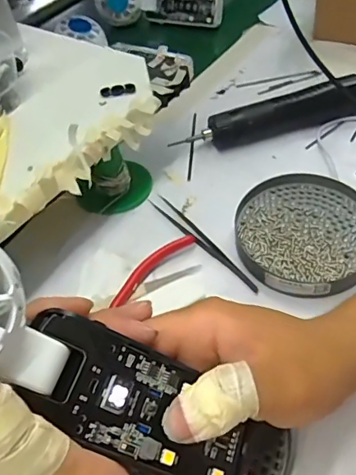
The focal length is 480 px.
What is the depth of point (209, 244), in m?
0.393
